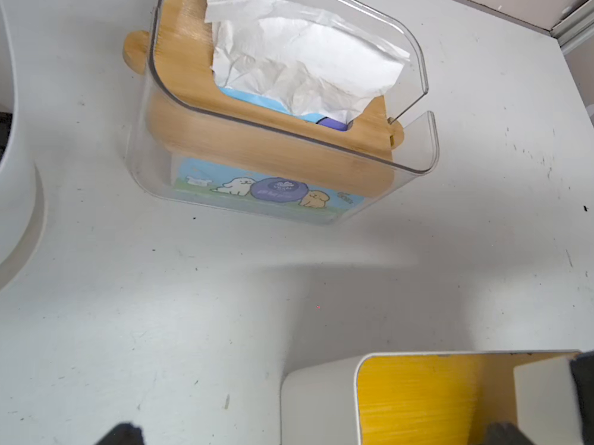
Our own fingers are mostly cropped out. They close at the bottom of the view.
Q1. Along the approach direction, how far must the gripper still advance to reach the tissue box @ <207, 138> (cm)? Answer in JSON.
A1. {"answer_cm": 14.7}

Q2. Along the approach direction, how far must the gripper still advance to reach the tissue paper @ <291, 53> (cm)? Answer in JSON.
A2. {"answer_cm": 18.9}

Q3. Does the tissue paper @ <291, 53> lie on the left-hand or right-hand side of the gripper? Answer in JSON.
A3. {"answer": "left"}

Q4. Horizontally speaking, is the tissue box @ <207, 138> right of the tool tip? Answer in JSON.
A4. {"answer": false}

